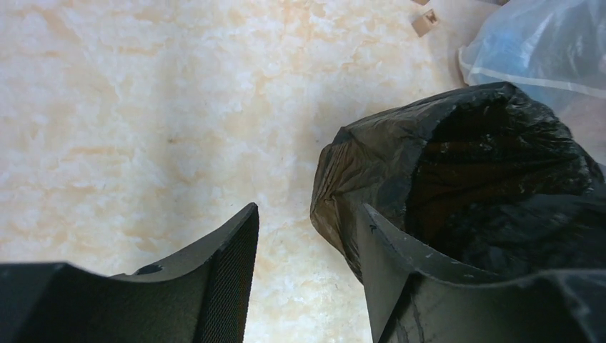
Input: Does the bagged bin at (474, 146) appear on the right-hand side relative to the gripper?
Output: yes
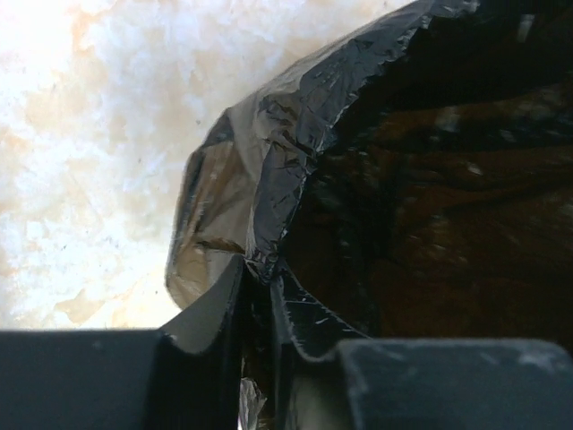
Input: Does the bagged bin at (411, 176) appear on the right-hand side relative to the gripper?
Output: yes
